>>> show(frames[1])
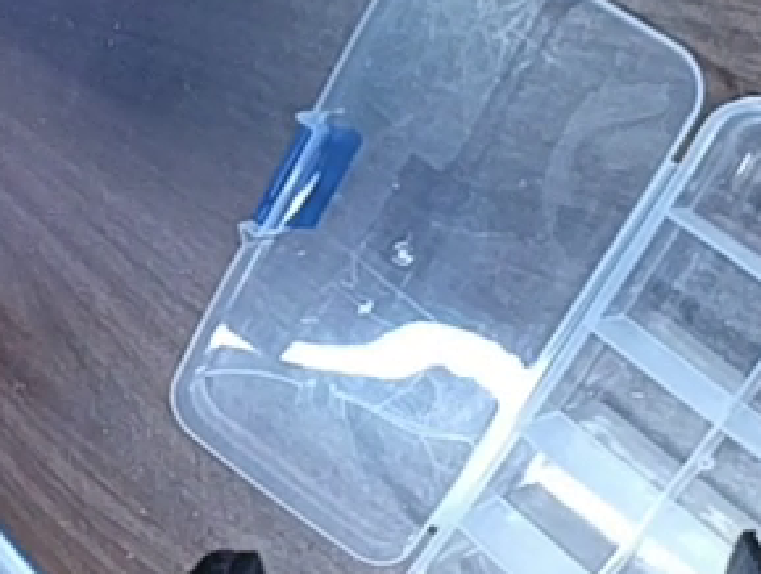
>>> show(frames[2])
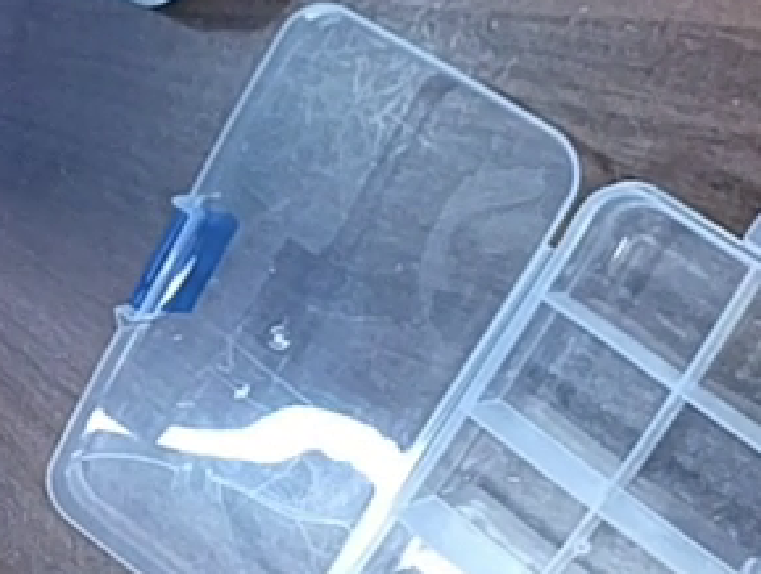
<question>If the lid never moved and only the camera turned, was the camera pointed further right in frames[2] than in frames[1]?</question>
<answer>yes</answer>
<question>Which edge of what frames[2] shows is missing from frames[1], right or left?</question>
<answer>right</answer>
